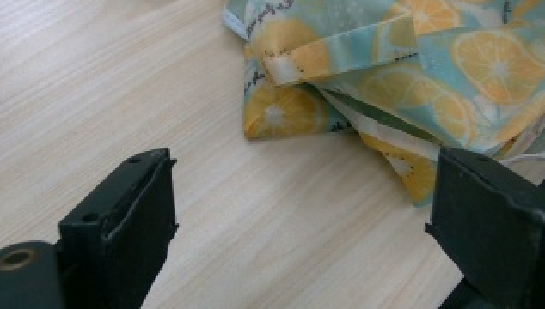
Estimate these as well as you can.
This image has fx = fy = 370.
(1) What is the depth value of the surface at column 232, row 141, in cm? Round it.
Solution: Approximately 20cm.
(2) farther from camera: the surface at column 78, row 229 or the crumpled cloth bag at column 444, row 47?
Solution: The crumpled cloth bag at column 444, row 47.
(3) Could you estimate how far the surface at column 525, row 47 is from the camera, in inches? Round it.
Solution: It's 7in away.
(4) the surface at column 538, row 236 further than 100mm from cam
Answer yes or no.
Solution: No
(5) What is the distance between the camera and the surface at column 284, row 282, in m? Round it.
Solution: The surface at column 284, row 282 sits about 0.17m away.
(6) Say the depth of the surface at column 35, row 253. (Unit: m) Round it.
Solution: Around 0.07m.
